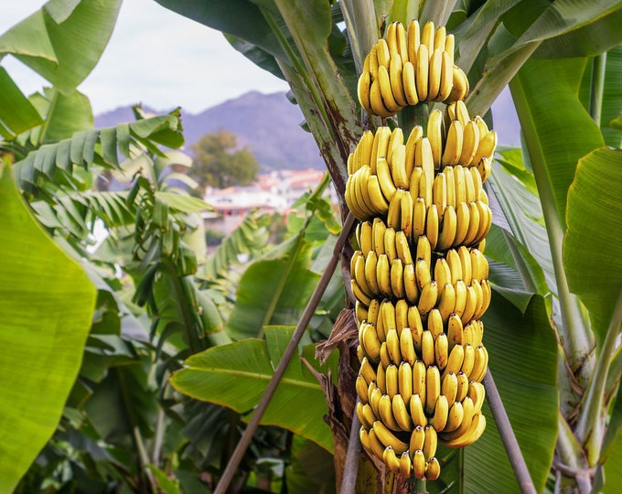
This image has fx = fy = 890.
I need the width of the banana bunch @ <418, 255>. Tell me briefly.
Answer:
Somewhere near 0.32m.
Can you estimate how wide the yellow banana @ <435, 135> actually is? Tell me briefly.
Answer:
My estimate is 0.04m.
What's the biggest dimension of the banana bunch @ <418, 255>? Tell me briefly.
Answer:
1.10m.
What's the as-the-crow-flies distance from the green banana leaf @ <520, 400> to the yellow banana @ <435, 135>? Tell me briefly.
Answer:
About 1.05m, straight-line.
